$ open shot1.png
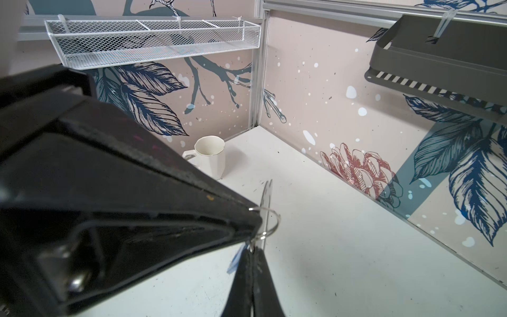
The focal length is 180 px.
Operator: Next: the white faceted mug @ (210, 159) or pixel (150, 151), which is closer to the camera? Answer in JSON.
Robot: {"value": "pixel (150, 151)"}
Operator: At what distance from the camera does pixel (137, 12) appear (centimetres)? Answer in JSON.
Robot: {"value_cm": 40.3}
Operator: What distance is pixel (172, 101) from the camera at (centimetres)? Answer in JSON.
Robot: {"value_cm": 55.5}
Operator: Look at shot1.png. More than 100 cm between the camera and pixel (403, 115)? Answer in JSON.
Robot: {"value": false}
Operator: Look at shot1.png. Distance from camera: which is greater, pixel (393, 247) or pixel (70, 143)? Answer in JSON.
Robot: {"value": "pixel (393, 247)"}
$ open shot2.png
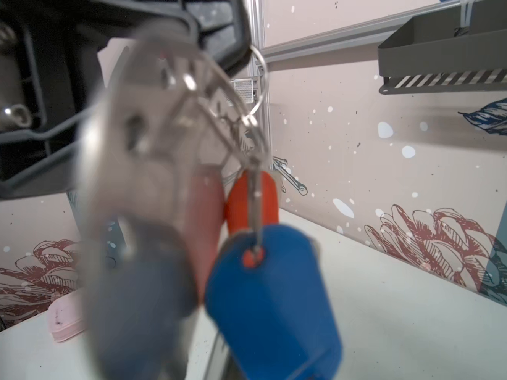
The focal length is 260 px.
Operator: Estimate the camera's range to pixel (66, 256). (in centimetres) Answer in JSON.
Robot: {"value_cm": 54.6}
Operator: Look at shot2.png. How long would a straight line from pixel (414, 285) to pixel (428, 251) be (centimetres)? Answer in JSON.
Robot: {"value_cm": 9.7}
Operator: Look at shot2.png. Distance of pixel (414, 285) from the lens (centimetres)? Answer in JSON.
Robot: {"value_cm": 49.4}
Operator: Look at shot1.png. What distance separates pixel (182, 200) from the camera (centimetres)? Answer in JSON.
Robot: {"value_cm": 6.2}
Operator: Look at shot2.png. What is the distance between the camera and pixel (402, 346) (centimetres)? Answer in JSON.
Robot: {"value_cm": 38.9}
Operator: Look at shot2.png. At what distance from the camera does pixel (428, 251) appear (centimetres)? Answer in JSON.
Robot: {"value_cm": 55.4}
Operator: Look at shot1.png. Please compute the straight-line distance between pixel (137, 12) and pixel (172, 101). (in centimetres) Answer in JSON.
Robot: {"value_cm": 21.1}
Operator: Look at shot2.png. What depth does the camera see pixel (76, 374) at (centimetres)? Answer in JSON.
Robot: {"value_cm": 36.5}
